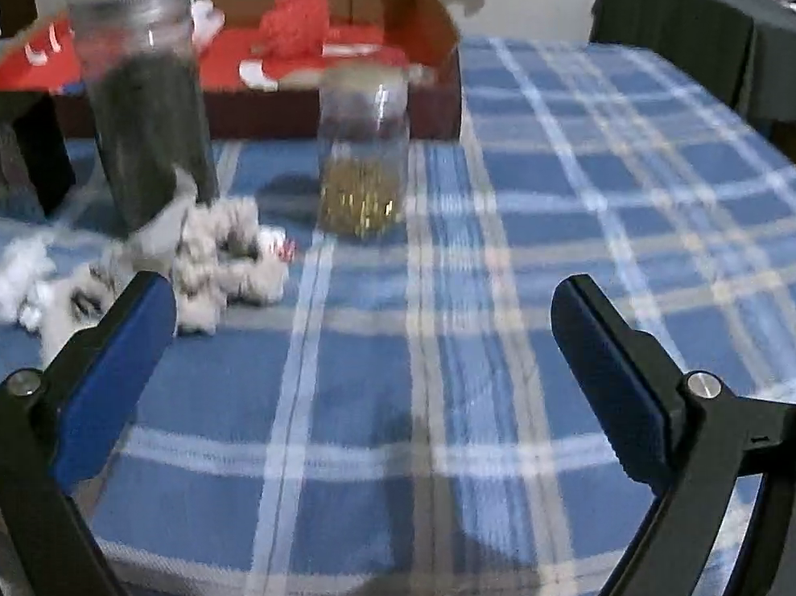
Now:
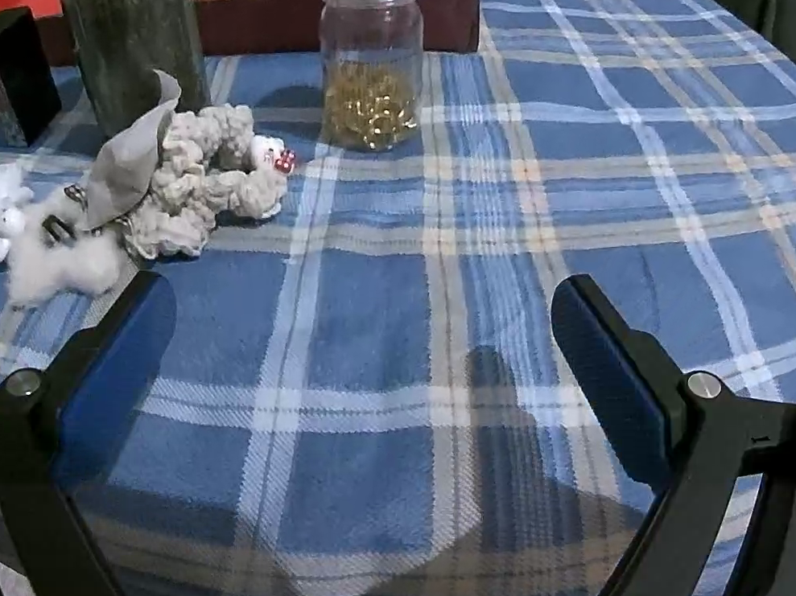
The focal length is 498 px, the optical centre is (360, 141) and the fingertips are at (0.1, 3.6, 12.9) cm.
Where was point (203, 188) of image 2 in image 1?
[216, 275]
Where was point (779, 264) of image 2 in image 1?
[727, 334]
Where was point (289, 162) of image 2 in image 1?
[290, 252]
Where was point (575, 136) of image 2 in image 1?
[544, 223]
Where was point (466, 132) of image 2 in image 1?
[446, 222]
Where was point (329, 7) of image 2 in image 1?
[327, 115]
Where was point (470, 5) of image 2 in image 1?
[453, 102]
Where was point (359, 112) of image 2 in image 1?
[351, 205]
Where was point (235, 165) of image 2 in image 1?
[242, 252]
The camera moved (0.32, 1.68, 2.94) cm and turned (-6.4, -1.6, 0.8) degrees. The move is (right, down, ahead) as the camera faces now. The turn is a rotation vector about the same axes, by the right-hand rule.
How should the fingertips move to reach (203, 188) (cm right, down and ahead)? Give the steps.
Same point in image 1: (216, 275)
Lens distortion: too large to triangulate
Depth by eye ≈ 17.1 cm
Right of the camera ≈ -5.6 cm
Down from the camera ≈ 1.7 cm
Offset = (right, down, depth) - fingertips = (-5.6, 1.7, 17.1) - (0.1, 3.6, 12.9) = (-5.7, -1.9, 4.2) cm
Between the fingers? no
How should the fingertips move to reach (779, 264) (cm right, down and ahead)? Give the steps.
Same point in image 1: (727, 334)
Lens distortion: too large to triangulate
Depth by eye ≈ 14.3 cm
Right of the camera ≈ 17.0 cm
Down from the camera ≈ 5.0 cm
Offset = (right, down, depth) - fingertips = (17.0, 5.0, 14.3) - (0.1, 3.6, 12.9) = (16.9, 1.4, 1.4) cm
Between the fingers? no
